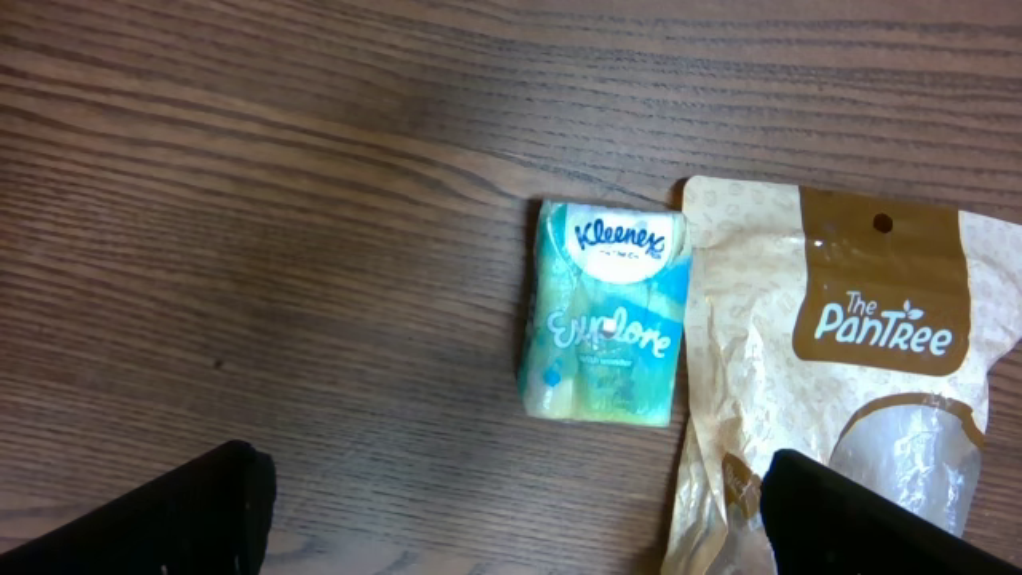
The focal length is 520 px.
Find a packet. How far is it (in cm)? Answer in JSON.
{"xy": [856, 294], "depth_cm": 18.3}
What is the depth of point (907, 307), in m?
0.19
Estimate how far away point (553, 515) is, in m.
0.21
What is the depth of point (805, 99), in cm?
19.5
